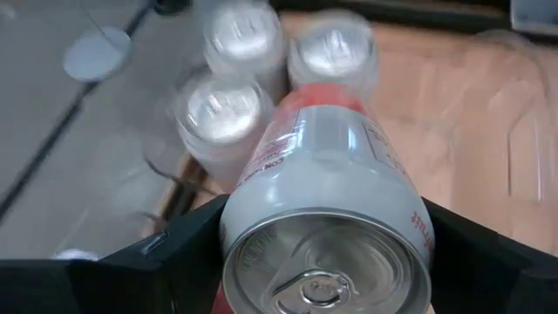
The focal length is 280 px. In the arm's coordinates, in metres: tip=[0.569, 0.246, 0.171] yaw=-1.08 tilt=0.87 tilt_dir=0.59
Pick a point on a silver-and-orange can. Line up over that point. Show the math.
Silver-and-orange can: pixel (336, 201)
Where the gripper would land: (307, 208)
Offset right in the picture ≈ 0.008 m
Offset up in the picture ≈ -0.012 m, after correcting for the viewing angle (in raw pixels, the point is above the landing spot)
Picture right, in the arm's axes = (cos(yaw), sin(yaw)) = (cos(-1.08), sin(-1.08)) = (0.471, -0.882)
Picture up, in the arm's axes = (-sin(yaw), cos(yaw)) = (0.882, 0.471)
Move = offset right × picture right + offset up × picture up = 0.008 × (0.471, -0.882) + (-0.012) × (0.882, 0.471) = (-0.007, -0.013) m
Target = tip + move = (0.569, 0.246) + (-0.007, -0.013) = (0.562, 0.233) m
Length of the move = √((-0.007)² + (-0.013)²) = 0.015 m
Lined up already (within 0.02 m)? 0.015 < 0.02, so yes
